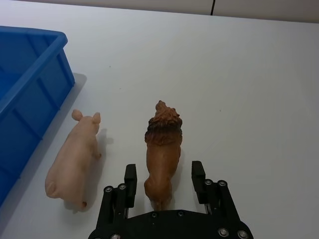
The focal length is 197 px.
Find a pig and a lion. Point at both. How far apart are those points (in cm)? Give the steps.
Pig: at (75, 160), depth ≈ 16.5 cm
Lion: at (164, 154), depth ≈ 16.4 cm
Gap across the image ≈ 7.5 cm
Depth gap = 16.5 - 16.4 = 0.1 cm
Straight-line distance = √(gap across the image² + depth gap²) = √(7.5² + 0.1²) = 7.5 cm
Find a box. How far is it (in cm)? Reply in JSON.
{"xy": [30, 94], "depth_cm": 20.0}
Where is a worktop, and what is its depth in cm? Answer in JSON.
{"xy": [248, 99], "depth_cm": 27.7}
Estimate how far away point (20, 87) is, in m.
0.183
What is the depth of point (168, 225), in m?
0.104
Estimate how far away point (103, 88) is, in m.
0.289
